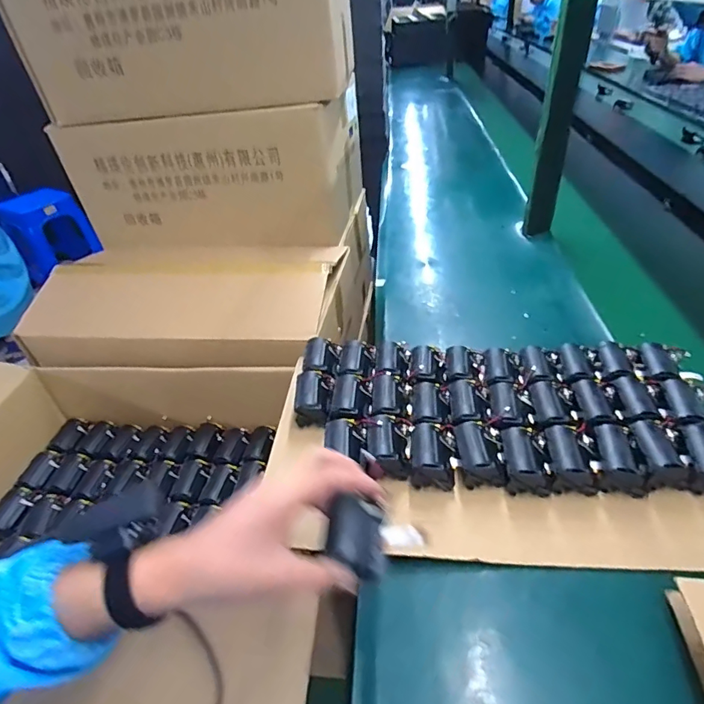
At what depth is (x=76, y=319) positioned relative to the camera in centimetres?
85.5

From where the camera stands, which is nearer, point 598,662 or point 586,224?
point 598,662

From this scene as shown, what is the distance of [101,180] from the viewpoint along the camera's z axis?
2.866ft

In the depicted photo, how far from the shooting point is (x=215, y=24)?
69.8 centimetres

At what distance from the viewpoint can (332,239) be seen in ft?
3.02

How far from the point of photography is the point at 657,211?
103.8cm

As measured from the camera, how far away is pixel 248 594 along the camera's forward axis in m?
0.33

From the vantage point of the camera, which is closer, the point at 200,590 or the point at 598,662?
the point at 200,590

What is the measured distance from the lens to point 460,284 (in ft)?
6.48

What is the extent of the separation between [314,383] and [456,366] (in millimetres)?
191

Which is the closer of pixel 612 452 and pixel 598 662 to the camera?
pixel 598 662

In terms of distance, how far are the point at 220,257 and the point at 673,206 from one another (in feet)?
3.24

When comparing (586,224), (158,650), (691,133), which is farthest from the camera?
(691,133)

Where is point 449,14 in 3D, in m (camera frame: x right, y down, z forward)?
(0.430, -1.497, 2.072)

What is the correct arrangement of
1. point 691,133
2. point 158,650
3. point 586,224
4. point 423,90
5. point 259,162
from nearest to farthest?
1. point 158,650
2. point 259,162
3. point 586,224
4. point 691,133
5. point 423,90

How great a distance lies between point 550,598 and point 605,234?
0.93 m

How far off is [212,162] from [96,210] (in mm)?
270

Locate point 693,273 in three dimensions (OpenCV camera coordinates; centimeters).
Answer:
(67.3, -15.5, 92.2)

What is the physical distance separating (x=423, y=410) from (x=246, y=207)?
555 millimetres

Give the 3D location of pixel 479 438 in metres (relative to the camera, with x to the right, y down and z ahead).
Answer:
(0.143, 0.098, 0.525)

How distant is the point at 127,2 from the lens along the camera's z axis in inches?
26.80

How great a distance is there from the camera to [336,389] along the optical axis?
0.59m

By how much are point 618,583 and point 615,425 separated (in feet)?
0.55
